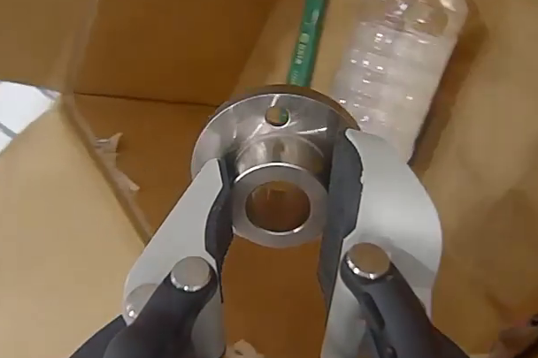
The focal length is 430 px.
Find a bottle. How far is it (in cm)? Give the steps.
Location: (411, 11)
Edges: (360, 6), (455, 44)
Apparent size = sqrt((455 - 360)^2 + (44 - 6)^2) = 102 px
Physical size: about 6.4 cm
Distance from the camera = focal length * physical size / apparent size = 430 * 6.4 / 102 = 27.0 cm
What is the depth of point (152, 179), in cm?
27.6
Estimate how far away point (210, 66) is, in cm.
36.5
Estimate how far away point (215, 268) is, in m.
0.09
